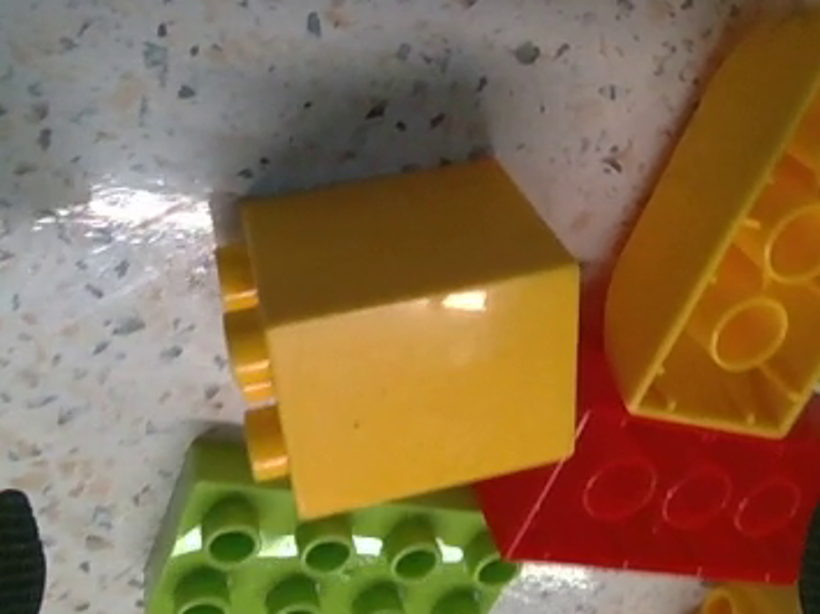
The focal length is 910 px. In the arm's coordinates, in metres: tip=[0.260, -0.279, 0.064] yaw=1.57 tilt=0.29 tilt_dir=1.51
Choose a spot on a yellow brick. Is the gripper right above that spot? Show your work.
Yellow brick: at (404, 332)
Spot straight below the gripper: (372, 413)
Gap right in the image ≈ 0.004 m
Gap up in the image ≈ 0.011 m
Image right, in the arm's axes = (cos(yaw), sin(yaw)) = (cos(1.57), sin(1.57)) = (0.001, 1.000)
Image up, in the arm's axes = (-sin(yaw), cos(yaw)) = (-1.000, 0.001)
Move = gap right × image right + gap up × image up = 0.004 × (0.001, 1.000) + 0.011 × (-1.000, 0.001) = (-0.011, 0.004) m
Goal = tip + move = (0.260, -0.279) + (-0.011, 0.004) = (0.249, -0.275) m
Distance to move = √((-0.011)² + 0.004²) = 0.012 m
Lined up (within 0.02 m)? 0.012 < 0.02, so yes
